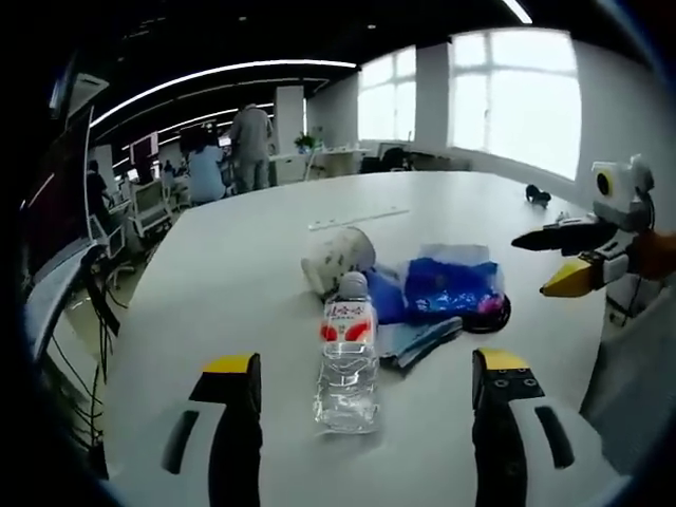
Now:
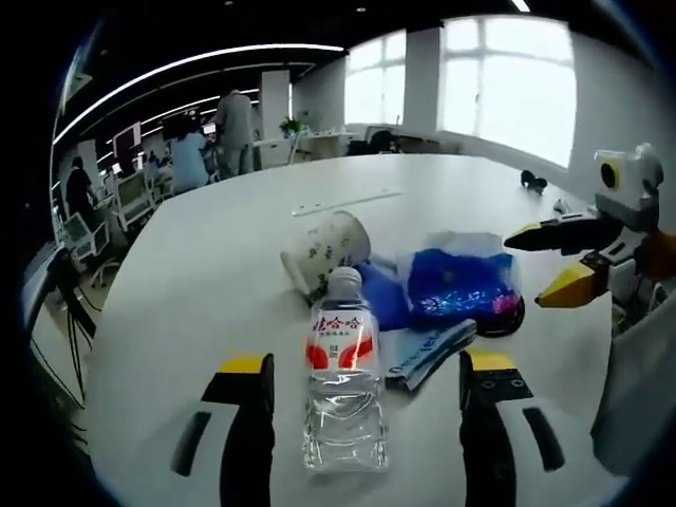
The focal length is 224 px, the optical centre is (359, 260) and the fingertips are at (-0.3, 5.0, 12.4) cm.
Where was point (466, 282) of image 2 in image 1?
[456, 286]
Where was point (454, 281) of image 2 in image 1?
[445, 285]
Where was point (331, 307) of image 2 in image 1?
[341, 300]
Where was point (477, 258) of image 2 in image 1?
[465, 266]
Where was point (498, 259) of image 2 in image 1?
[484, 267]
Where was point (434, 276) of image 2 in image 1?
[427, 280]
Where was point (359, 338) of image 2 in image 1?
[361, 321]
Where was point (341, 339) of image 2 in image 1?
[347, 321]
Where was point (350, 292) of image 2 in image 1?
[357, 290]
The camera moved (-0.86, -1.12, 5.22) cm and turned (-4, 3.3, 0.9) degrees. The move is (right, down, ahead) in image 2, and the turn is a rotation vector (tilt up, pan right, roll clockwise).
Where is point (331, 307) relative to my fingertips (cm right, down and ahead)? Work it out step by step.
Same point in image 1: (341, 300)
Lens distortion: small
Corrected for the turn = (341, 300) rotated by (4, -3.3, -0.9) degrees = (329, 285)
Disparity in y = 285 - 307 = -22 px
Pixels from centre = 285 - 260 = 25 px
Depth = (focal length × move down - pixels from centre × move ahead) / disparity = (224 × (-1.12) - 25 × 5.22) / (-22) = (-250.88 - 130.5) / (-22) = -381.38 / (-22) = 17.3 cm
Right of the camera = (x - centre x) × depth / focal length = (331 - 359) × 17.3 / 224 = -2.2 cm
Down from the camera = (y - centre y) × depth / focal length = (307 - 260) × 17.3 / 224 = 3.6 cm
From the fingertips = (right, down, depth) - fingertips = (-2.2, 3.6, 17.3) - (-0.3, 5.0, 12.4) = (-1.9, -1.4, 4.9) cm
Would closing now pinch that exact spot? no
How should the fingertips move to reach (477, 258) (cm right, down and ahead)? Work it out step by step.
Same point in image 1: (465, 266)
Lens distortion: too large to triangulate
Estimated depth ≈ 22.5 cm
Right of the camera ≈ 13.2 cm
Down from the camera ≈ -0.3 cm
From the fingertips = (right, down, depth) - fingertips = (13.2, -0.3, 22.5) - (-0.3, 5.0, 12.4) = (13.5, -5.3, 10.1) cm
Would closing now pinch that exact spot? no
